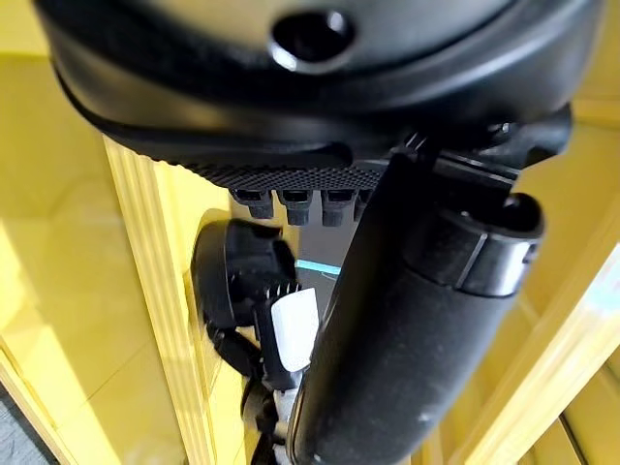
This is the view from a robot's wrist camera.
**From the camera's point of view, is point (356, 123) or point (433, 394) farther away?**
Point (433, 394)

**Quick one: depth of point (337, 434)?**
9.1 cm

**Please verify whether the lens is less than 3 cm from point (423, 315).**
No

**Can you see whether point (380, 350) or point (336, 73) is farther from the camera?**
Point (380, 350)

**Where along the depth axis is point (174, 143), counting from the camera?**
6.3 cm

